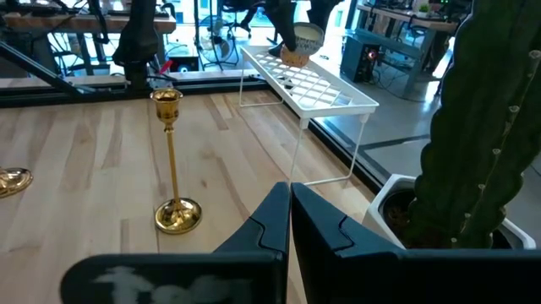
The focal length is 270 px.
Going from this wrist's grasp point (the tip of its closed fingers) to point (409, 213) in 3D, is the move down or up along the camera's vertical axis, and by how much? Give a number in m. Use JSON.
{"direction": "down", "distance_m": 0.041}

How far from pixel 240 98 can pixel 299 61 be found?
26.5 centimetres

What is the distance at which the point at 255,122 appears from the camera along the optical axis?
66.0cm

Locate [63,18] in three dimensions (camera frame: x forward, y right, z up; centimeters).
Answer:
(137.1, -103.7, 66.6)

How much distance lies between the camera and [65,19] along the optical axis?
1365 mm

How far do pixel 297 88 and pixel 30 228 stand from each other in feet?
1.408

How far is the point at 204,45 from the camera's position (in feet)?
11.221

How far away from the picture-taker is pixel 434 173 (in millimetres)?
225

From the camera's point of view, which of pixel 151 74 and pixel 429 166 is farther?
pixel 151 74

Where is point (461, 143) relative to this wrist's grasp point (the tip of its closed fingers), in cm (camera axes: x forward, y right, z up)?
(9.1, 13.1, 2.3)

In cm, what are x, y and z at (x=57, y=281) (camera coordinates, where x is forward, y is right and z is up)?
(30.6, -23.9, -14.9)

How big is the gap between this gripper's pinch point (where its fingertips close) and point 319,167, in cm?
43.4

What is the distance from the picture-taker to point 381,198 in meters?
0.267

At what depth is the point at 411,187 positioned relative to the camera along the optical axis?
11.54 inches

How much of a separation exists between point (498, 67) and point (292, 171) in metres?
0.349

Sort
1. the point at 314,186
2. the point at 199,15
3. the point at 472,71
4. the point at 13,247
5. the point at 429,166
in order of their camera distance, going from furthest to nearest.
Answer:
the point at 199,15 → the point at 314,186 → the point at 13,247 → the point at 429,166 → the point at 472,71

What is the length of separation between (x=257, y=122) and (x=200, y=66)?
6.661ft

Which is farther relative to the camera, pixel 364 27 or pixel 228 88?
pixel 364 27

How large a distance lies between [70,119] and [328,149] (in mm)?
564

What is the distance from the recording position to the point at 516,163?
0.183 meters

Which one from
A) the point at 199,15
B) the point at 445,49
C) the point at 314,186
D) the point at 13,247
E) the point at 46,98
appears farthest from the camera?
the point at 199,15

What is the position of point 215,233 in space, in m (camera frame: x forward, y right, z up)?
(0.384, -0.074, -0.117)

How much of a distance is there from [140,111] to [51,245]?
14.91 inches

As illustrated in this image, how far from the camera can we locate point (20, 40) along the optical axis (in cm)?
140.1

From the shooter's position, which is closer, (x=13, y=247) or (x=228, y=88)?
(x=13, y=247)

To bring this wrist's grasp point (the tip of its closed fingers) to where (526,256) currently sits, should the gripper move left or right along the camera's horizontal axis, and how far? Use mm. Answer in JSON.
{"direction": "right", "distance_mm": 23}

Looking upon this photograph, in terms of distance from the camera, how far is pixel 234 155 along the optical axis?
540mm
